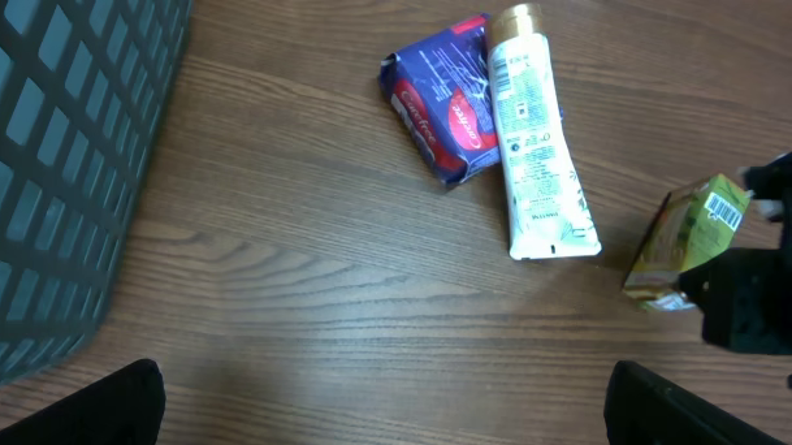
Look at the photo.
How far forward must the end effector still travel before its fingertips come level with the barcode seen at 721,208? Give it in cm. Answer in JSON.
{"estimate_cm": 25.5}
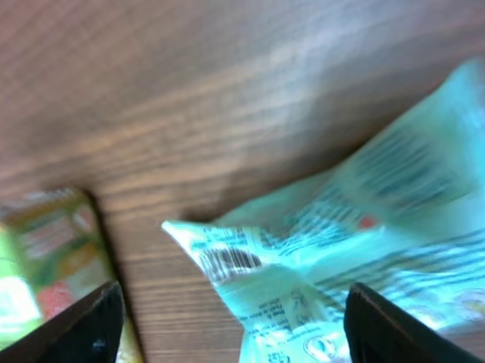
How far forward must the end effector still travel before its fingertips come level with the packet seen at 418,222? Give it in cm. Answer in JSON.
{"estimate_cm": 1.9}
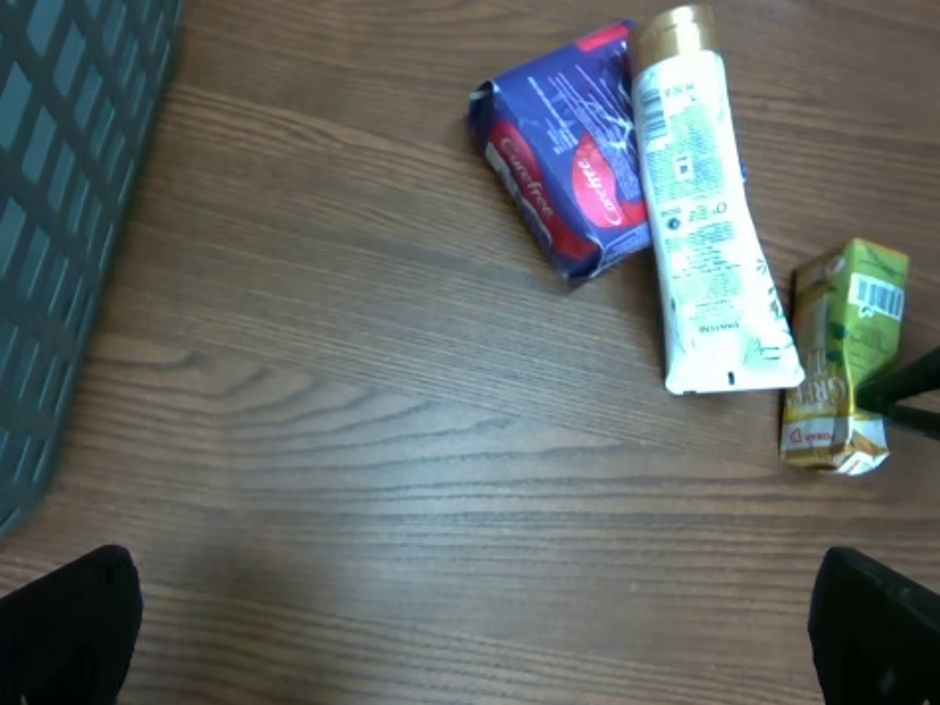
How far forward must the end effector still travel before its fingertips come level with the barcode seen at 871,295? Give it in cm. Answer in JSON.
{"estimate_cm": 28.2}
